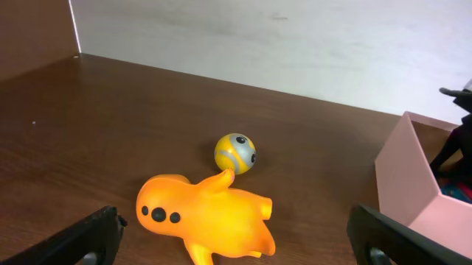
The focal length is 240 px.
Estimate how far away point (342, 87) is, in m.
0.57
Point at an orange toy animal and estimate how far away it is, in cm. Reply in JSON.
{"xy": [205, 213], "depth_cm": 21.5}
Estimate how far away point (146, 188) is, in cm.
23.4
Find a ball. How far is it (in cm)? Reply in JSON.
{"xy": [234, 150], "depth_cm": 30.6}
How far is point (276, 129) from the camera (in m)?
0.46
